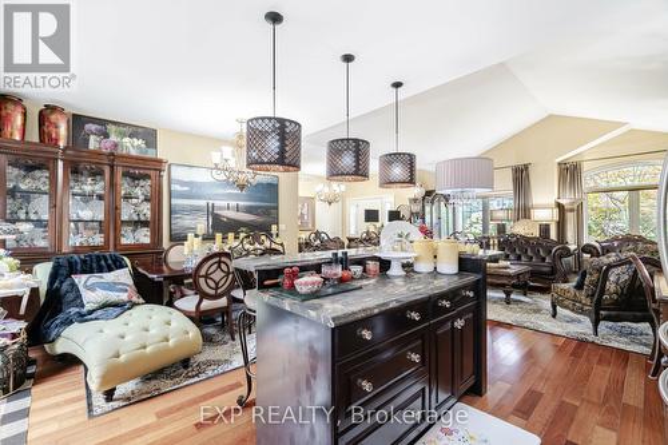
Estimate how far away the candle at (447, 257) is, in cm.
215.8
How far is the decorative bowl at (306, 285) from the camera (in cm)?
149.8
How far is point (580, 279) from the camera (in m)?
3.59
